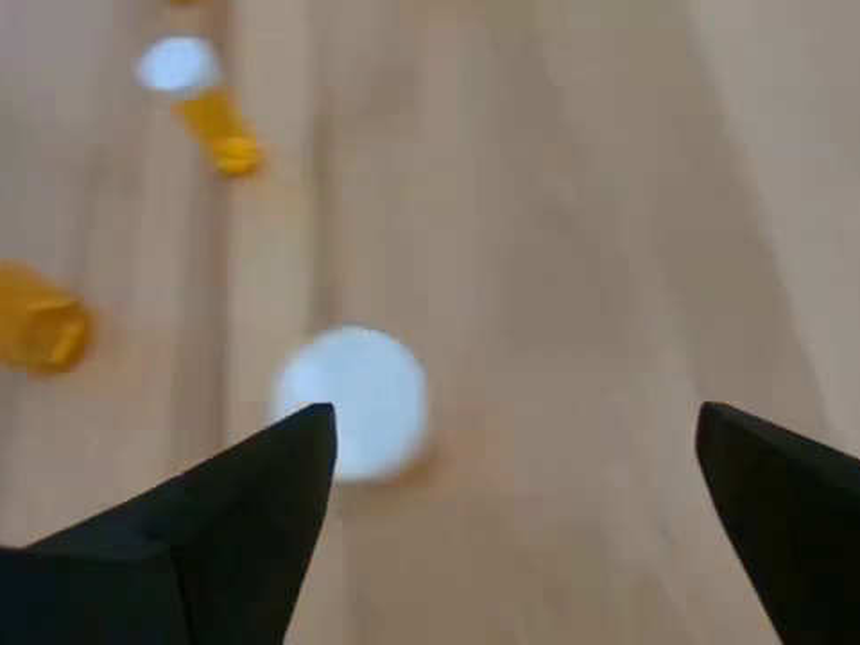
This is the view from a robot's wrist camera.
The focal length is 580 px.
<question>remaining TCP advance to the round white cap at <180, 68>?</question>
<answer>About 14.8 cm</answer>
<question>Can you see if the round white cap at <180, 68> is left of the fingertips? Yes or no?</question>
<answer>Yes</answer>
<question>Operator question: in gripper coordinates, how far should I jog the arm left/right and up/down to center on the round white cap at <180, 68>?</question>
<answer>Left 12.0 cm, up 7.0 cm</answer>
